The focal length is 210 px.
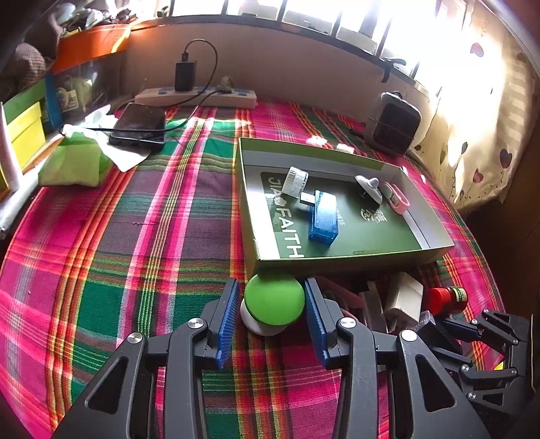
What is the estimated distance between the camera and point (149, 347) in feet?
0.208

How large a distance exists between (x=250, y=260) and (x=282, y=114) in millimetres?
363

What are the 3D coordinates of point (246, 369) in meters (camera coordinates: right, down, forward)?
(-0.014, 0.083, 0.103)

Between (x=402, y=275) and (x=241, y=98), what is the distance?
15.57 inches

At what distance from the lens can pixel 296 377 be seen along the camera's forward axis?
104mm

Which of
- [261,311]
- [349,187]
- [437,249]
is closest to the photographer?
[261,311]

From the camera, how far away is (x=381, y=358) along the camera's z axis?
0.062 metres

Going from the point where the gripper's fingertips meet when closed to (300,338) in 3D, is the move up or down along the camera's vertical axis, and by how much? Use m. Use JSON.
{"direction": "down", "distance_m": 0.037}

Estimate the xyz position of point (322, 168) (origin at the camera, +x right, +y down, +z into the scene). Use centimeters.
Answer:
(6.5, -7.5, 24.2)

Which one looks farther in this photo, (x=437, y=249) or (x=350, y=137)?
(x=350, y=137)

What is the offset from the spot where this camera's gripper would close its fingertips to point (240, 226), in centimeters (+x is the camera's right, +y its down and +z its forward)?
(-2.3, -3.7, 3.9)

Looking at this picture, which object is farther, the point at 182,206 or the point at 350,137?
the point at 350,137

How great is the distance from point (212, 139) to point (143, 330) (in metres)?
0.228

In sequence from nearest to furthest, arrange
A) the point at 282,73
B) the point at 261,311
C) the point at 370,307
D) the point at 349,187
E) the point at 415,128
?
the point at 261,311, the point at 370,307, the point at 349,187, the point at 415,128, the point at 282,73

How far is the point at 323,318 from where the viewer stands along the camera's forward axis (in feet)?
0.267

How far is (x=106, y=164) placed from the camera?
0.522 ft

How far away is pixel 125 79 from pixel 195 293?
0.607 m

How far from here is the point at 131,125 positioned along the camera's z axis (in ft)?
0.673

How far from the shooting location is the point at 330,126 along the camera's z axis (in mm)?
408

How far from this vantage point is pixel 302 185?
0.630 ft

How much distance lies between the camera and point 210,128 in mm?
276

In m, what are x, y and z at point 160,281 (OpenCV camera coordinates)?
(-0.074, 0.035, 0.125)

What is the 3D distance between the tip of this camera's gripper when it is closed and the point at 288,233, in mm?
56

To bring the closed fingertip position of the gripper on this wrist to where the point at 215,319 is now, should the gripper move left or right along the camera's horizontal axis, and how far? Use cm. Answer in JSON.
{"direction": "left", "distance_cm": 2.3}

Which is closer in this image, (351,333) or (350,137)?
(351,333)

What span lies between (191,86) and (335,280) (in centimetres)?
43.6

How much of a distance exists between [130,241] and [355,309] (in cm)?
18.1
